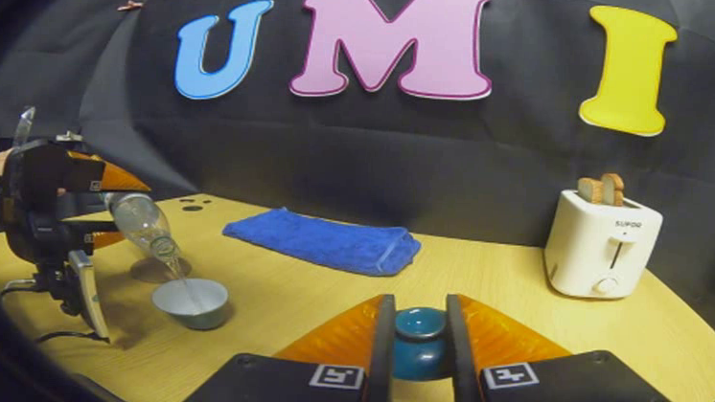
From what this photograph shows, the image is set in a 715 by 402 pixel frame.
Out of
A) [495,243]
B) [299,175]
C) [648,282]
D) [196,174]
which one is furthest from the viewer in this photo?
[196,174]

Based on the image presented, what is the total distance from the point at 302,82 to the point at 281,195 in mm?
285

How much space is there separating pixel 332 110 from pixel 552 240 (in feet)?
1.535

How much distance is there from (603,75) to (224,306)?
64.4 cm

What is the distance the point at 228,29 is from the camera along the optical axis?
52.5 cm

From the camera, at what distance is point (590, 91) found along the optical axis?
1.057 feet

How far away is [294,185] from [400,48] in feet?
1.244

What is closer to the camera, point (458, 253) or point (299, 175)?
point (458, 253)

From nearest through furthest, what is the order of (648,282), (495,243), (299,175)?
1. (648,282)
2. (495,243)
3. (299,175)

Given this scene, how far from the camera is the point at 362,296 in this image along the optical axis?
334 millimetres

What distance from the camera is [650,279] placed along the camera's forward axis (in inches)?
10.48

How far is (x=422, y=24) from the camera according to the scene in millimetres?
394

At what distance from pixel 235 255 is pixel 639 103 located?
2.454 feet

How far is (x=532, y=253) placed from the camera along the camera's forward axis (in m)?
0.440

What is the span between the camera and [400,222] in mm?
561

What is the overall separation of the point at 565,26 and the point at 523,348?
530 millimetres

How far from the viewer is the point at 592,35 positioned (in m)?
0.274

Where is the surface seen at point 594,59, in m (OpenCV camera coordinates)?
(0.374, -0.279, 0.294)

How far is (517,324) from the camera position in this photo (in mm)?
96

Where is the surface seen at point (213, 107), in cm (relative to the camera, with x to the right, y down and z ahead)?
(-39.1, -26.7, 63.7)

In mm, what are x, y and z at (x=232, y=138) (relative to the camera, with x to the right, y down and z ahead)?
(-316, -170, 645)

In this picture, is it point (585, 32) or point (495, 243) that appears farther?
point (495, 243)

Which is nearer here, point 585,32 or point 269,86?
point 585,32
